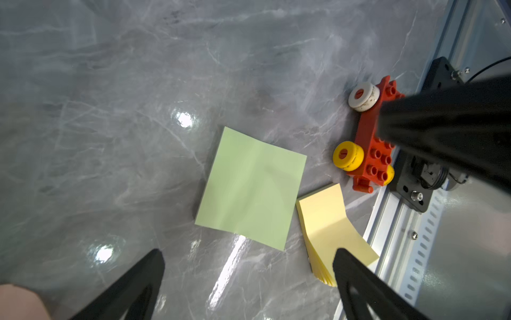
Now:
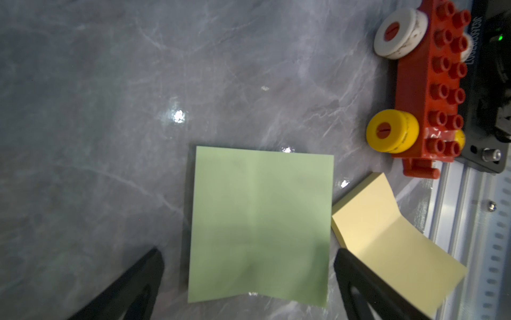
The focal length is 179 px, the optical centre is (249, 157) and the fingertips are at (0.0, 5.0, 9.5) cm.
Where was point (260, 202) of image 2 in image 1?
[255, 174]
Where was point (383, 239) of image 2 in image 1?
[330, 229]
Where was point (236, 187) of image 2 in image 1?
[242, 159]
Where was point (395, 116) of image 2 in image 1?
[351, 145]
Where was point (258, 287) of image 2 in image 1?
[241, 230]
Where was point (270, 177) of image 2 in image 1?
[264, 159]
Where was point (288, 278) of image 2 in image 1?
[262, 229]
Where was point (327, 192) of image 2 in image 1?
[297, 178]
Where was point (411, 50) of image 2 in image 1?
[368, 108]
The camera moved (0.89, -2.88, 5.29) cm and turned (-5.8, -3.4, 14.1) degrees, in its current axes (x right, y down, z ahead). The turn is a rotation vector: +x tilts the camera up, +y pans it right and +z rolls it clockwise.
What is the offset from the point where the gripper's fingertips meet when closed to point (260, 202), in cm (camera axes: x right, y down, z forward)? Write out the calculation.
Same point in image 1: (255, 174)
Lens distortion: small
Without the rotation = (255, 174) rotated by (5.8, 3.4, -14.1) degrees = (267, 153)
Disparity in y = 153 - 202 = -49 px
Pixels from centre = 153 - 157 = -4 px
Depth = (focal length × move down - pixels from centre × move ahead) / disparity = (179 × (-2.88) - (-4) × 5.29) / (-49) = (-515.52 - (-21.16)) / (-49) = -494.36 / (-49) = 10.1 cm
Right of the camera = (x - centre x) × depth / focal length = (260 - 249) × 10.1 / 179 = 0.6 cm
Down from the camera = (y - centre y) × depth / focal length = (202 - 157) × 10.1 / 179 = 2.5 cm
From the fingertips = (right, down, depth) - fingertips = (0.6, 2.5, 10.1) - (0.0, 5.0, 9.5) = (0.6, -2.5, 0.6) cm
Between the fingers? no
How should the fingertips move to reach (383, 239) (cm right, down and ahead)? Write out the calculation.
Same point in image 1: (330, 229)
Lens distortion: small
Without the rotation = (330, 229) rotated by (5.8, 3.4, -14.1) degrees = (354, 188)
Disparity in y = 188 - 239 = -51 px
Pixels from centre = 188 - 157 = 31 px
Depth = (focal length × move down - pixels from centre × move ahead) / disparity = (179 × (-2.88) - 31 × 5.29) / (-51) = (-515.52 - 163.99) / (-51) = -679.51 / (-51) = 13.3 cm
Right of the camera ≈ 10.0 cm
Down from the camera ≈ 5.8 cm
From the fingertips = (right, down, depth) - fingertips = (10.0, 5.8, 13.3) - (0.0, 5.0, 9.5) = (10.0, 0.8, 3.8) cm
Between the fingers? no
